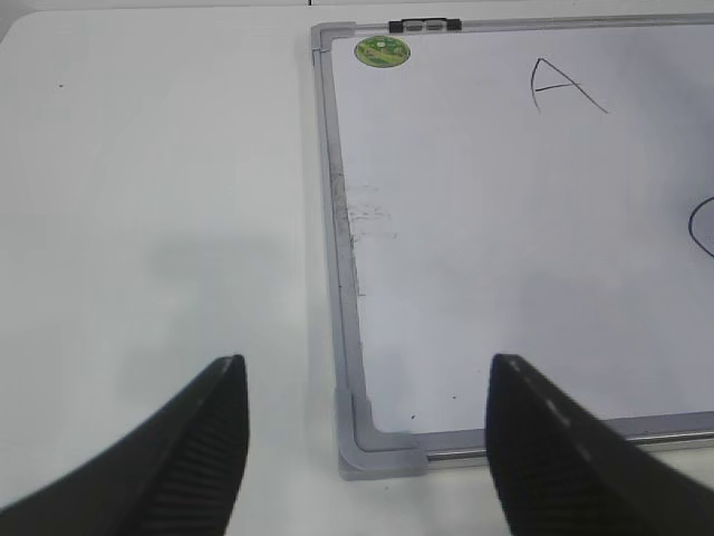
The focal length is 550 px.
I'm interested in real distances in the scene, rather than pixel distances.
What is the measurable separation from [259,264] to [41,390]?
5.88 inches

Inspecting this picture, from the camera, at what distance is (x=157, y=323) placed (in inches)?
13.93

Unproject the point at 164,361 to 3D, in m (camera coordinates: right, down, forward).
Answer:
(-0.118, 0.068, 0.338)

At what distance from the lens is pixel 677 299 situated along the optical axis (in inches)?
14.37

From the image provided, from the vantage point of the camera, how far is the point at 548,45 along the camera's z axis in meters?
0.553

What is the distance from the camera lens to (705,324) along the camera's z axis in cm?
35.4

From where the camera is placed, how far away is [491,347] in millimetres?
341

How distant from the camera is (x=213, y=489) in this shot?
9.7cm

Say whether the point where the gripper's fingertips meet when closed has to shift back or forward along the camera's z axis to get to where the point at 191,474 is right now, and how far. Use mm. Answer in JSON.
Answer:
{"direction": "back", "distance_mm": 35}

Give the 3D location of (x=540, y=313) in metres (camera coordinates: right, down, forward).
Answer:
(0.119, 0.041, 0.357)

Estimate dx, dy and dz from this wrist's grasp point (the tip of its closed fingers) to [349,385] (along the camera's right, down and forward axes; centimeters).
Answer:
(-0.7, 4.9, 20.4)

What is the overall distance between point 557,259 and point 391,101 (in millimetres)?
209

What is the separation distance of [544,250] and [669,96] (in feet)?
0.773

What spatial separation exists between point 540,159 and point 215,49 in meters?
0.332

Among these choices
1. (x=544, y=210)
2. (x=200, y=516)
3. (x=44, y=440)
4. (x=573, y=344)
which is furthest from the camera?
(x=544, y=210)

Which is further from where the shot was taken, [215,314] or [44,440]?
[215,314]

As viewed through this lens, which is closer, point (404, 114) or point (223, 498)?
point (223, 498)

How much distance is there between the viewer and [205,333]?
1.148ft

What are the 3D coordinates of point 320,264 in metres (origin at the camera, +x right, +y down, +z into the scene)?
(-0.026, 0.010, 0.385)

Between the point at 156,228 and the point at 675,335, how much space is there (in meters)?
0.358

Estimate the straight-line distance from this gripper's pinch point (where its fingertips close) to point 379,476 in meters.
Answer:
0.199

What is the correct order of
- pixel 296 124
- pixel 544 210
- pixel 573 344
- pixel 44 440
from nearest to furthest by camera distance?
pixel 44 440
pixel 573 344
pixel 544 210
pixel 296 124

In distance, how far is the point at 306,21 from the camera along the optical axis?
584 millimetres

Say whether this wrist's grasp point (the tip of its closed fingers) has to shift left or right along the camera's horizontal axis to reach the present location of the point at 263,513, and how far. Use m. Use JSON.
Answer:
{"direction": "left", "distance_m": 0.050}

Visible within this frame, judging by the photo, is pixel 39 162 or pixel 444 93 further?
pixel 444 93

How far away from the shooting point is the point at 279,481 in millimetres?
295

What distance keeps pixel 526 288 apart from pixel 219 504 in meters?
0.303
